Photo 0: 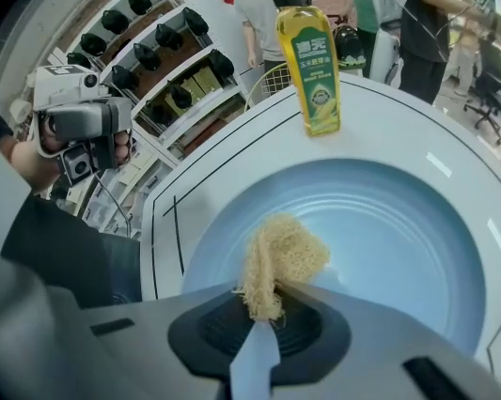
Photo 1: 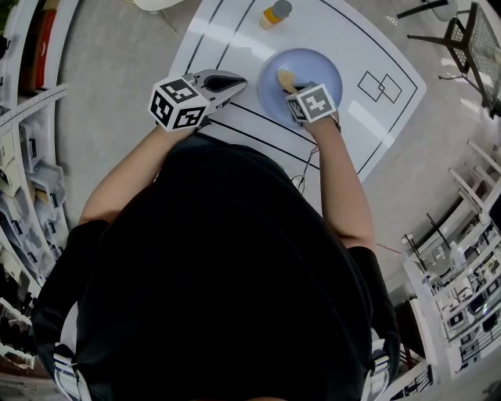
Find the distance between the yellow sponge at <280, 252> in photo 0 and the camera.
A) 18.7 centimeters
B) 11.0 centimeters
B

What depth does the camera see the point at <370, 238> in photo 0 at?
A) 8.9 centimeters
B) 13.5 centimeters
A

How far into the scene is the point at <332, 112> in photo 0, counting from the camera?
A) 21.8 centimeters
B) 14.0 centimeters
B

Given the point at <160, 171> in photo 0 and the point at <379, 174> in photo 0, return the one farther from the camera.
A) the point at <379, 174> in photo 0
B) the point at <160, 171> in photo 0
B

